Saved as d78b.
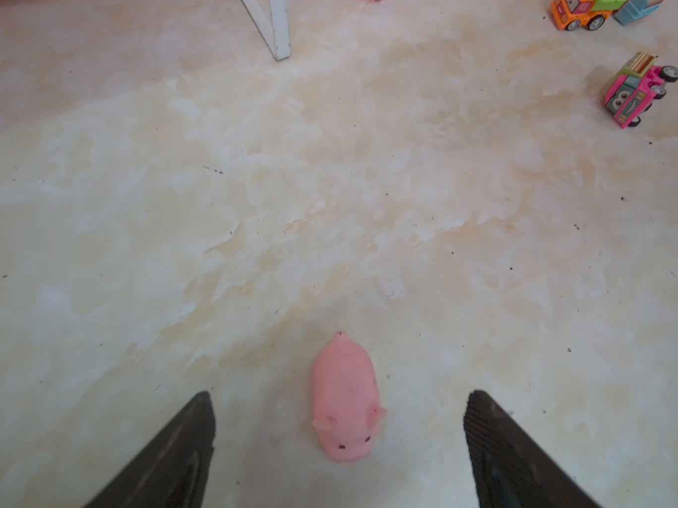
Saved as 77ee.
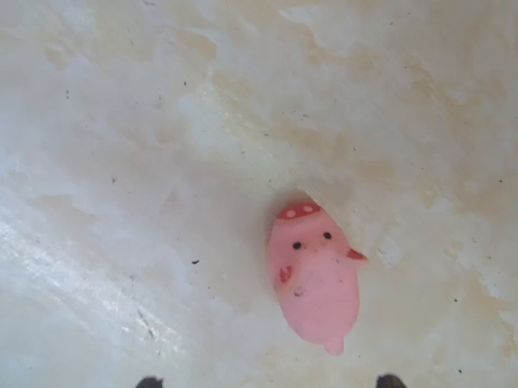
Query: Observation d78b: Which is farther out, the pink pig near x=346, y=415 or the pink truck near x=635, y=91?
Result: pink truck
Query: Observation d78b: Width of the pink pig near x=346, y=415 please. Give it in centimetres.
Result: 3.0
